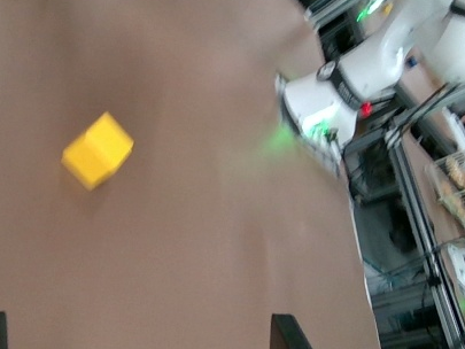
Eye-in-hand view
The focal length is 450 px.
Tell me the sideways offset of the yellow cube relative to the end effector.
1: 7 cm right
2: 7 cm left
2
40 cm forward along the gripper axis — would that still leave it short of the yellow cube?
1: No
2: Yes
1
Looking at the wrist feed, should the fingers be moved up or down to point at the yellow cube?
1: up
2: down
1
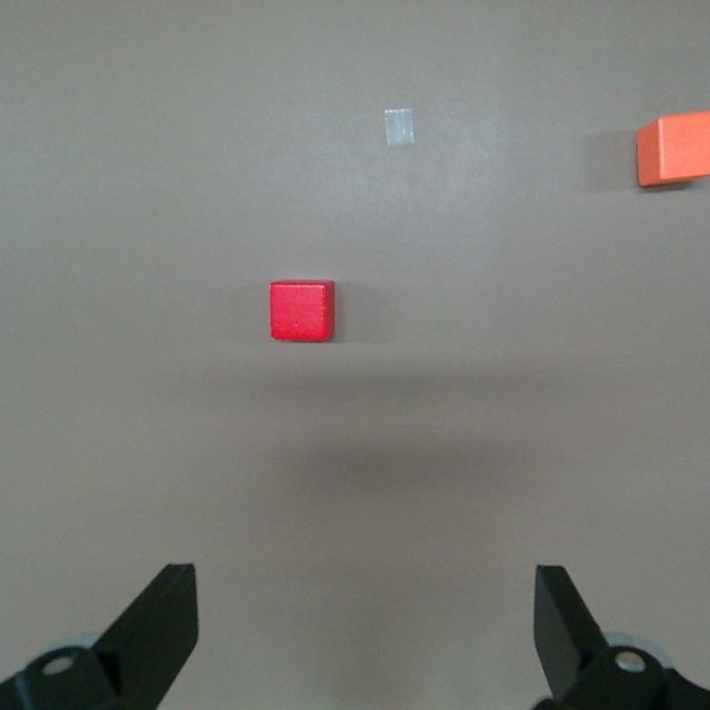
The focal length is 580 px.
Tell me the sideways offset of the block near (681,147) relative to the end effector.
1: 23 cm right
2: 23 cm left
1
10 cm forward along the gripper axis — would that still leave it short of the block near (681,147)?
1: No
2: Yes
2
Looking at the wrist feed, should the fingers be moved up or down to point at the block near (681,147)?
1: down
2: up
2
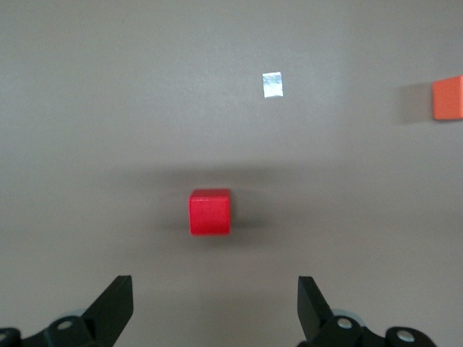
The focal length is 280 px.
Tell me the sideways offset of the red block near (210,204) relative to the end effector. Roughly is fine.
2 cm left
8 cm forward along the gripper axis — would that still leave it short of the red block near (210,204)?
1: No
2: Yes
2
Looking at the wrist feed, should the fingers be moved up or down to point at the red block near (210,204)?
1: up
2: down
1
